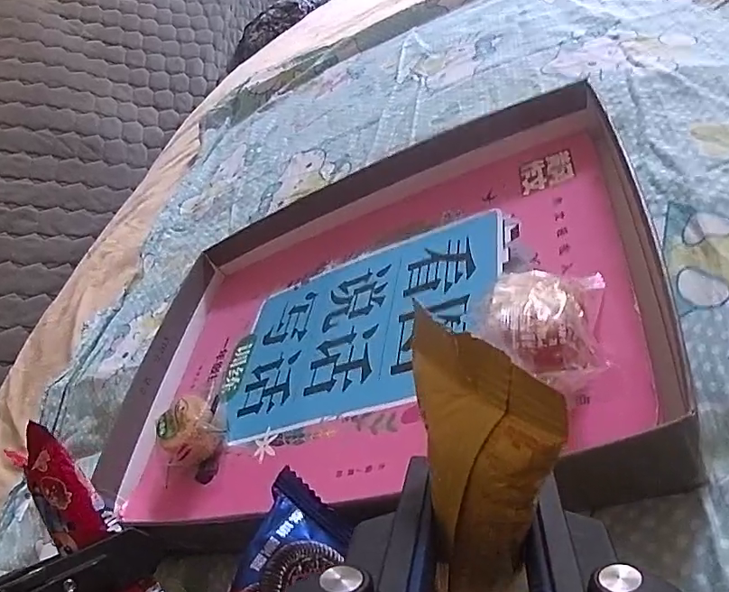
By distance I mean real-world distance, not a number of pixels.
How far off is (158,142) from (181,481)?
2.877 feet

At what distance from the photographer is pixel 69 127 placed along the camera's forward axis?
84.8cm

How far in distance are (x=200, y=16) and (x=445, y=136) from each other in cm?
115.4

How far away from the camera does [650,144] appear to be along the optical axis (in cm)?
26.0

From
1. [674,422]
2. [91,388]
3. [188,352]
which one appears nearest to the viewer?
[674,422]

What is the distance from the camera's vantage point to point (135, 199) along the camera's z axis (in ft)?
2.56

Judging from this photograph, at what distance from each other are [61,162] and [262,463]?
2.609 ft

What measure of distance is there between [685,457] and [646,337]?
0.179 ft

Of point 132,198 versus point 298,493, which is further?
point 132,198

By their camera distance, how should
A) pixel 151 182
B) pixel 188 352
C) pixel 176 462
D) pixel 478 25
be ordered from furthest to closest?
pixel 151 182 → pixel 478 25 → pixel 188 352 → pixel 176 462

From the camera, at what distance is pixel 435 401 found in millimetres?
94

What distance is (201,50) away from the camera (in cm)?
117.1

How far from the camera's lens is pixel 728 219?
196 mm

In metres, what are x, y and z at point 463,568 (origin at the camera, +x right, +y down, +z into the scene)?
(0.017, 0.051, 0.094)

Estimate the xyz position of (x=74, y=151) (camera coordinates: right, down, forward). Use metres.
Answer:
(-0.514, -0.250, 0.848)

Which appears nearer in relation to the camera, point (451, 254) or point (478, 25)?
point (451, 254)

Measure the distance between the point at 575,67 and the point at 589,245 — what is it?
0.21 m

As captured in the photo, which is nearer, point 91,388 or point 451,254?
point 451,254

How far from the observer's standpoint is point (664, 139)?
25.6 centimetres

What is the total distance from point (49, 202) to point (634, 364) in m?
0.88

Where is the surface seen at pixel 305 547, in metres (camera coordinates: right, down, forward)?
(-0.020, 0.073, 0.151)

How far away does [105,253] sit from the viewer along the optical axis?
2.219 feet

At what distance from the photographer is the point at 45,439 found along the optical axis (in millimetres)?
174
